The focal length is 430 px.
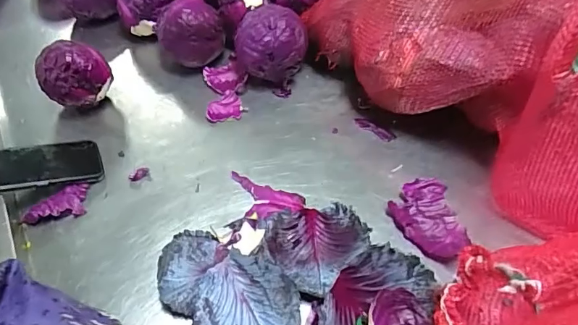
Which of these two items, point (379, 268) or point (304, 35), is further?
point (304, 35)

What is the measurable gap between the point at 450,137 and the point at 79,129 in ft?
1.812

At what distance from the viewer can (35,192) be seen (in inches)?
20.36

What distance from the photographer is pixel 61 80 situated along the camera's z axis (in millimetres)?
585

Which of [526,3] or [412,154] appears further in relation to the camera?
[412,154]

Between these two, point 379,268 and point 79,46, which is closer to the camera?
point 379,268

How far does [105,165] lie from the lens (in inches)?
22.62

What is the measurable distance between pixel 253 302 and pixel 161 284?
0.100 m

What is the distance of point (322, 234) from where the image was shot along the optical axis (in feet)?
1.662

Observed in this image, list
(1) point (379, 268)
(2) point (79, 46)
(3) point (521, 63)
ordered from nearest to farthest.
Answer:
(1) point (379, 268) → (3) point (521, 63) → (2) point (79, 46)

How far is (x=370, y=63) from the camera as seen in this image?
59.1cm

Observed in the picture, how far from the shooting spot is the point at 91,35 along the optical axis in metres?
0.798

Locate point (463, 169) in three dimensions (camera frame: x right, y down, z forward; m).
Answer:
(0.232, 0.010, 0.603)

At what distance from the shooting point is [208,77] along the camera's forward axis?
700 millimetres

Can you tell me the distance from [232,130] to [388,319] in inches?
13.07

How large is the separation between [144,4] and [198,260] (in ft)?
1.592

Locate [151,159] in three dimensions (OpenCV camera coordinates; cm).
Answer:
(-19.3, -0.4, 58.4)

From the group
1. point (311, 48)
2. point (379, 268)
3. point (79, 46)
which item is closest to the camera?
point (379, 268)

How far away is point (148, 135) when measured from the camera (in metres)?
0.617

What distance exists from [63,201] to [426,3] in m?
0.529

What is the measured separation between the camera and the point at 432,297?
44.7 cm

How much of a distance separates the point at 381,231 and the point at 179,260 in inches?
9.46

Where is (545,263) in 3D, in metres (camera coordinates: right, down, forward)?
(0.218, 0.086, 0.394)
